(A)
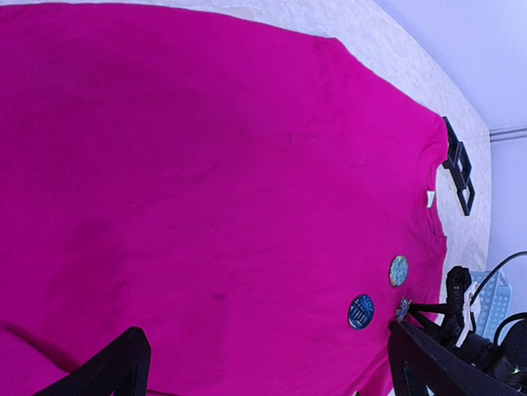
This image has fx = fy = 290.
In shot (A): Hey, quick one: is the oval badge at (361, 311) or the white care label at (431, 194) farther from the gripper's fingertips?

The white care label.

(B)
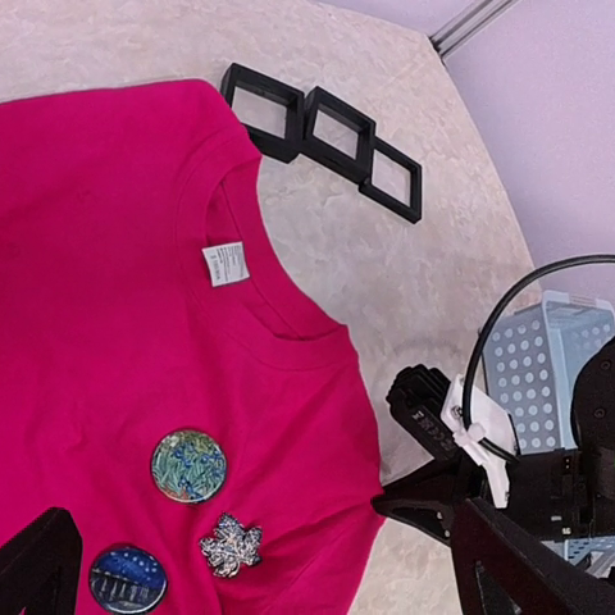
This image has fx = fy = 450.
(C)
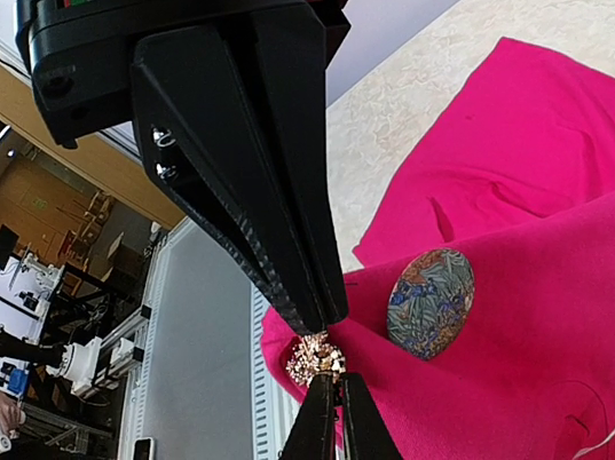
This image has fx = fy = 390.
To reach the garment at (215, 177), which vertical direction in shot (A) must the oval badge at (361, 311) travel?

Up.

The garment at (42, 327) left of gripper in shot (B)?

Yes.

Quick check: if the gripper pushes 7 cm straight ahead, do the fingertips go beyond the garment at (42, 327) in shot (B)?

No.

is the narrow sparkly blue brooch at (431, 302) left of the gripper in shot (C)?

No.

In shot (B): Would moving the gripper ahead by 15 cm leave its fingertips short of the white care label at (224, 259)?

Yes.

